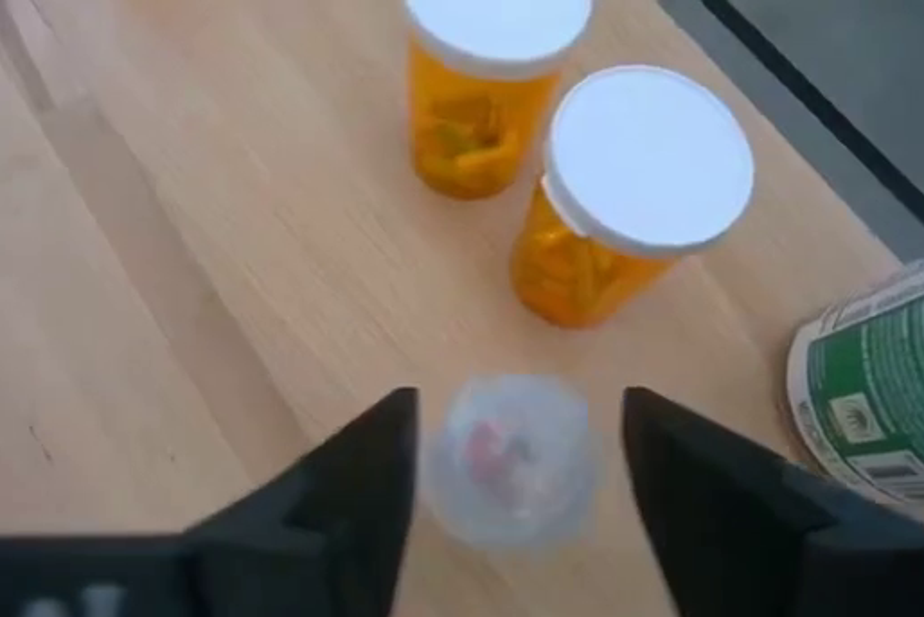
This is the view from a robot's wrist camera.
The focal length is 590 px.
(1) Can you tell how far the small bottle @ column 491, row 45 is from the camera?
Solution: 122 mm
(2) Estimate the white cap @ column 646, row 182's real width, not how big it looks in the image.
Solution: 43 mm
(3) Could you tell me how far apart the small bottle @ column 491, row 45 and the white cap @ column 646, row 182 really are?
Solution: 43 mm
